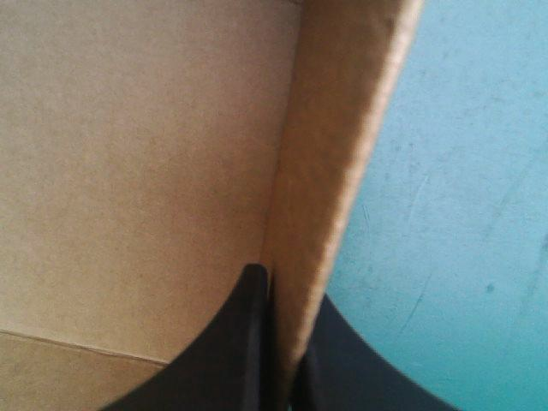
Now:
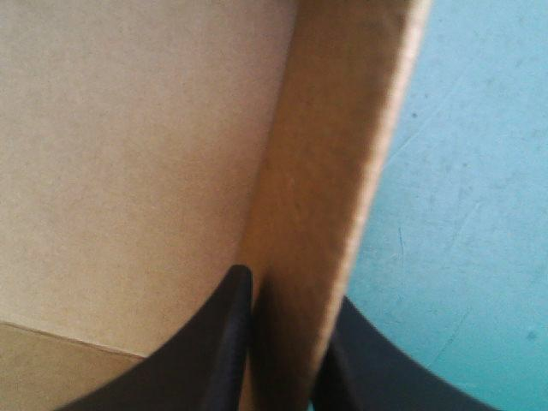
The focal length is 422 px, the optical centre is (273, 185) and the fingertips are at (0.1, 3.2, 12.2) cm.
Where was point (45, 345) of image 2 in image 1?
[44, 352]
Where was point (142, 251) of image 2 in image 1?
[133, 255]
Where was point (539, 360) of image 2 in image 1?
[499, 311]
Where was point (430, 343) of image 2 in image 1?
[401, 304]
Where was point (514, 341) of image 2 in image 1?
[474, 295]
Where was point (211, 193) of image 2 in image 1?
[199, 193]
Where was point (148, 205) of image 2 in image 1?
[136, 209]
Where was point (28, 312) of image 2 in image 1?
[24, 320]
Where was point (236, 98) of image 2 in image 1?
[223, 97]
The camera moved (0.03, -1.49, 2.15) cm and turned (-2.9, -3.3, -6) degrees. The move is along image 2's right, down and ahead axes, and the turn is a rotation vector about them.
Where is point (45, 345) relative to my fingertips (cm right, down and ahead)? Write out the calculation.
Match in image 1: (44, 352)
Lens distortion: small
With the camera's turn undone = (44, 352) rotated by (2.9, 3.3, 6) degrees = (64, 301)
Shift in y = 301 - 345 = -44 px
Pixels from centre = 301 - 185 = 116 px
Depth = (focal length × move down - pixels from centre × move ahead) / shift = (422 × (-1.49) - 116 × 2.15) / (-44) = (-628.78 - 249.4) / (-44) = -878.18 / (-44) = 20.0 cm
Right of the camera ≈ -10.6 cm
Down from the camera ≈ 7.5 cm
Offset = (right, down, depth) - fingertips = (-10.6, 7.5, 20.0) - (0.1, 3.2, 12.2) = (-10.7, 4.3, 7.8) cm
Would the fingertips close on that exact spot? no
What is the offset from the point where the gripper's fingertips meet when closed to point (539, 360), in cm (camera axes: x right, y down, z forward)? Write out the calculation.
Match in image 1: (499, 311)
Lens distortion: small
With the camera's turn undone = (499, 311) rotated by (2.9, 3.3, 6) degrees = (514, 316)
Shift in y = 316 - 360 = -44 px
Pixels from centre = 316 - 185 = 131 px
Depth = (focal length × move down - pixels from centre × move ahead) / shift = (422 × (-1.49) - 131 × 2.15) / (-44) = (-628.78 - 281.65) / (-44) = -910.43 / (-44) = 20.7 cm
Right of the camera = (x - centre x) × depth / focal length = (539 - 273) × 20.7 / 422 = 13.0 cm
Down from the camera = (y - centre y) × depth / focal length = (360 - 185) × 20.7 / 422 = 8.6 cm
Offset = (right, down, depth) - fingertips = (13.0, 8.6, 20.7) - (0.1, 3.2, 12.2) = (12.9, 5.4, 8.5) cm
Would the fingertips close on that exact spot? no
